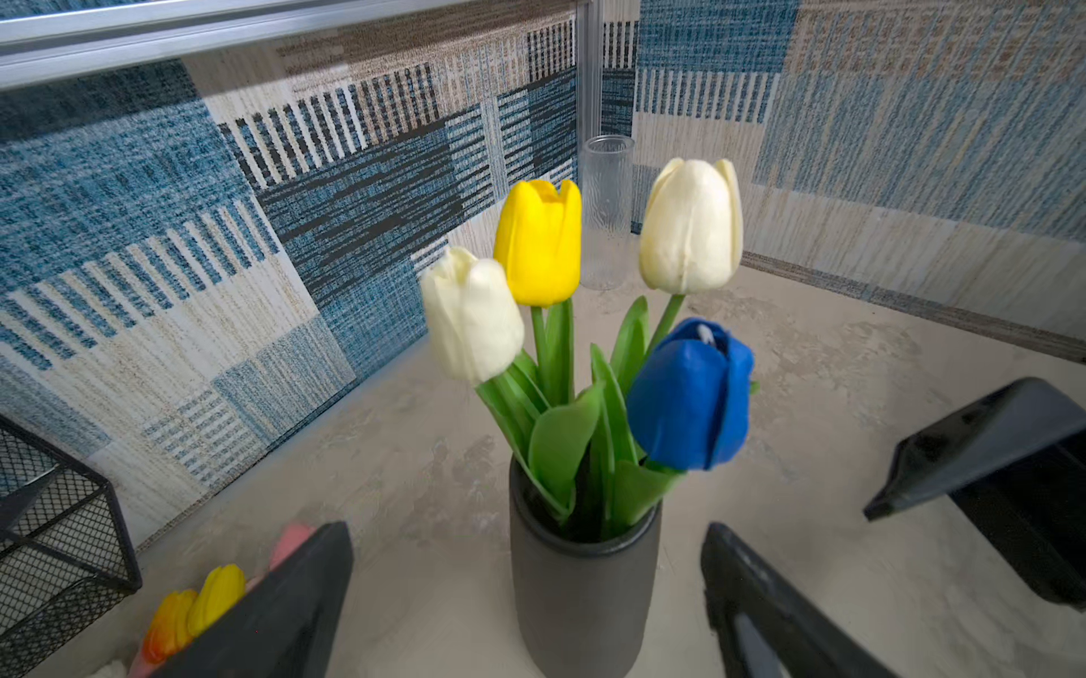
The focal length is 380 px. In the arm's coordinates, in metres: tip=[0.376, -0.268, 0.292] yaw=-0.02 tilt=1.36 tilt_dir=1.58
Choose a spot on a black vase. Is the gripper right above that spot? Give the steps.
Black vase: pixel (582, 587)
Where the gripper would land: below the image
Gap right in the image: about 0.017 m
Gap up in the image: about 0.019 m
Image right, in the arm's axes = (cos(yaw), sin(yaw)) = (cos(-0.02), sin(-0.02)) = (1.000, -0.020)
Image up, in the arm's axes = (-sin(yaw), cos(yaw)) = (0.020, 1.000)
Move = gap right * image right + gap up * image up = 0.017 * (1.000, -0.020) + 0.019 * (0.020, 1.000) = (0.017, 0.019) m
Target = tip + move = (0.376, -0.268) + (0.017, 0.019) = (0.393, -0.249) m
Distance to move = sqrt(0.017^2 + 0.019^2) = 0.025 m
Lined up (within 0.02 m)? 0.025 >= 0.02, so no
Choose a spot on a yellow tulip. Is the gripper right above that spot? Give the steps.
Yellow tulip: pixel (537, 248)
Where the gripper would land: below the image
Gap right in the image: about 0.011 m
Gap up in the image: about 0.079 m
Image right, in the arm's axes = (cos(yaw), sin(yaw)) = (cos(-0.02), sin(-0.02)) = (1.000, -0.020)
Image up, in the arm's axes = (-sin(yaw), cos(yaw)) = (0.020, 1.000)
Move = gap right * image right + gap up * image up = 0.011 * (1.000, -0.020) + 0.079 * (0.020, 1.000) = (0.013, 0.079) m
Target = tip + move = (0.376, -0.268) + (0.013, 0.079) = (0.389, -0.189) m
Distance to move = sqrt(0.013^2 + 0.079^2) = 0.080 m
Lined up (within 0.02 m)? 0.080 >= 0.02, so no
